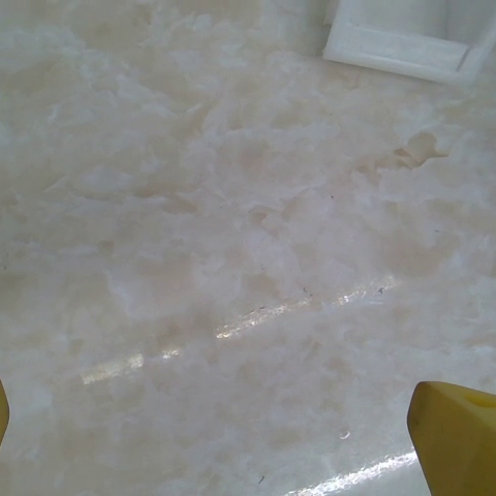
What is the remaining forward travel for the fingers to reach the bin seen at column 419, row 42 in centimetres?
27.9
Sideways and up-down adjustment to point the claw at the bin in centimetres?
16.1 to the right / 8.0 up
